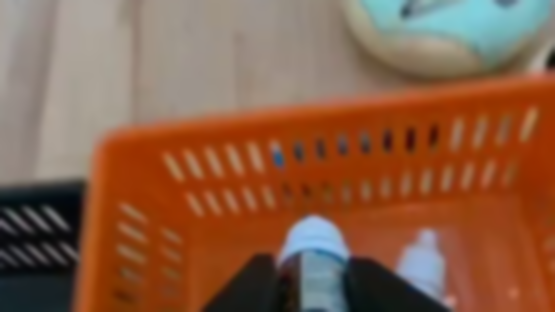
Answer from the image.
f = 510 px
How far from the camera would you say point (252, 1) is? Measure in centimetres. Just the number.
25.1
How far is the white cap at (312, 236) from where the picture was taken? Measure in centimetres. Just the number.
11.3
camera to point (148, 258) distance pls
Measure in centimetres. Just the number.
16.4
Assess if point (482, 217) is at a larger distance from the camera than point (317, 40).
no
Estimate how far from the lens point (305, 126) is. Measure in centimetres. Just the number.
15.1
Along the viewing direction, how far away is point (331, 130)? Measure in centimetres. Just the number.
15.3
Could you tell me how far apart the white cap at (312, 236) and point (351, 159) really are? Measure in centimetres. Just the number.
5.7
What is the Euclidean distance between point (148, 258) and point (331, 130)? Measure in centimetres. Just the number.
7.2
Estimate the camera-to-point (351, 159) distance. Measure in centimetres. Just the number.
16.5
